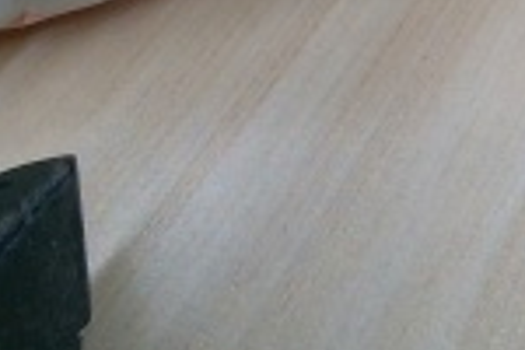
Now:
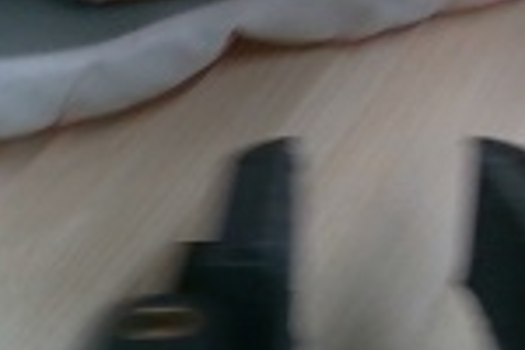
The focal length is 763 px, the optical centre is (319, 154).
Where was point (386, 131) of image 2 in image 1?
[438, 27]
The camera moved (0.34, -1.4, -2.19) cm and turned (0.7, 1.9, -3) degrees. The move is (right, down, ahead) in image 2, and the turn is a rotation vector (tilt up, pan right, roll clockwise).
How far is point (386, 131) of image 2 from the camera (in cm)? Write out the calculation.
Match in image 1: (438, 27)
Lens distortion: small
With the camera's turn undone = (438, 27) rotated by (-0.7, -1.9, 3) degrees = (418, 43)
Shift in y = 43 − 131 = -88 px
Pixels from centre = 43 − 154 = -111 px
Depth = (focal length × move down − pixels from centre × move ahead) / shift = (763 × (-1.4) − (-111) × (-2.19)) / (-88) = (-1068.2 − 243.09) / (-88) = -1311.29 / (-88) = 14.9 cm
